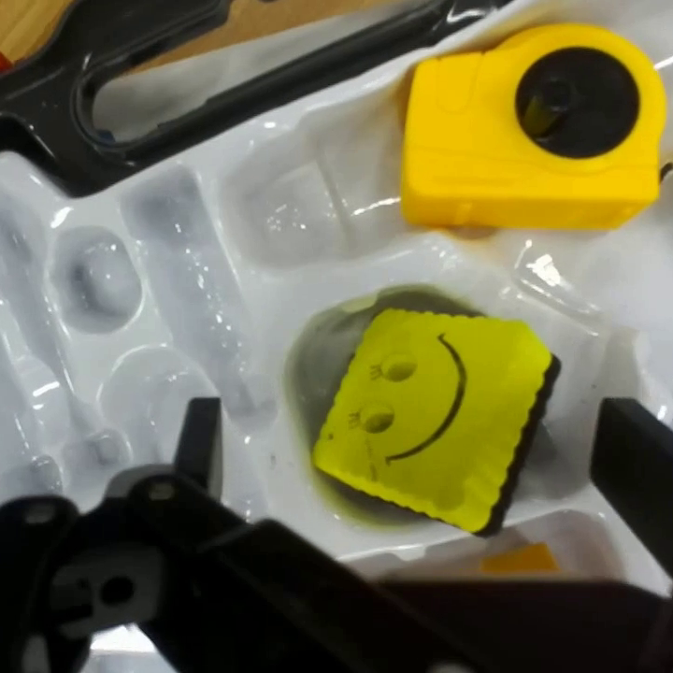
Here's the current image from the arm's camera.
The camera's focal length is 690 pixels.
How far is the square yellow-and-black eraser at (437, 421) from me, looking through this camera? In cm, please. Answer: 17.0
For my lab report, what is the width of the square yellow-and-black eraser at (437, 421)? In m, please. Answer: 0.049
